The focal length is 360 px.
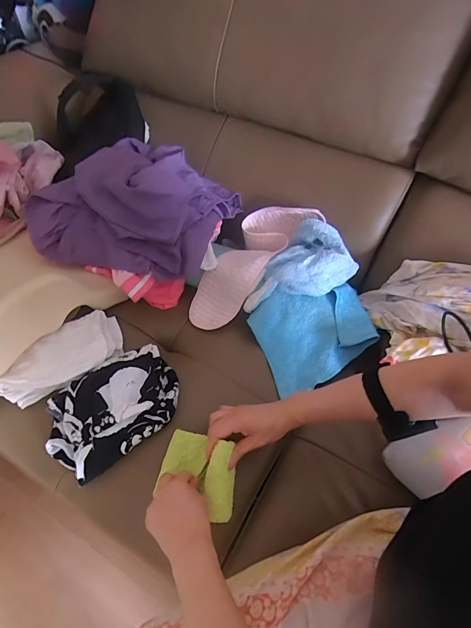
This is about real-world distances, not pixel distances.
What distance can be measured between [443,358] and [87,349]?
0.504 metres

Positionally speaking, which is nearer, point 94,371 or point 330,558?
point 330,558

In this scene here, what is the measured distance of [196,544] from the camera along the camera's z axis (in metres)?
0.370

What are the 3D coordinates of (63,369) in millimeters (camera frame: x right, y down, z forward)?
(-265, 87, 553)

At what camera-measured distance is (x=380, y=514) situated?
449 mm

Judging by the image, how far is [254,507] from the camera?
1.758 ft

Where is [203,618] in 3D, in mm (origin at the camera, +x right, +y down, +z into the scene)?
(-29, 274, 307)

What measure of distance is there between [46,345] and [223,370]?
0.295 m

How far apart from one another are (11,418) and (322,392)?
48.0 centimetres

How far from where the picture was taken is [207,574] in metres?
0.344

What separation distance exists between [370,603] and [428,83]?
76.0 cm

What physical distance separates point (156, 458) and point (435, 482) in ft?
1.325

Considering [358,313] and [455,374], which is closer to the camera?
[455,374]

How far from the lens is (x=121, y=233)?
23.85 inches

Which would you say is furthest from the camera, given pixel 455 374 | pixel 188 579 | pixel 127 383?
pixel 127 383

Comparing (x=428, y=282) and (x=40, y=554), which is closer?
(x=428, y=282)

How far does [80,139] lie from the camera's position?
828 mm

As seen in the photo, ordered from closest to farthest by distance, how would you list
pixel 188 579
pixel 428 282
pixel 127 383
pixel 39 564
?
pixel 188 579 → pixel 127 383 → pixel 428 282 → pixel 39 564

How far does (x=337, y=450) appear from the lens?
565mm

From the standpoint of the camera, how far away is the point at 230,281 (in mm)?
651

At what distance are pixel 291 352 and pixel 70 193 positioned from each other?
0.482 meters

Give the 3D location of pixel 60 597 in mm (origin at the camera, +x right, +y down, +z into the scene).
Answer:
(-360, 585, 710)

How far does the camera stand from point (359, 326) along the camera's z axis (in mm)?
637
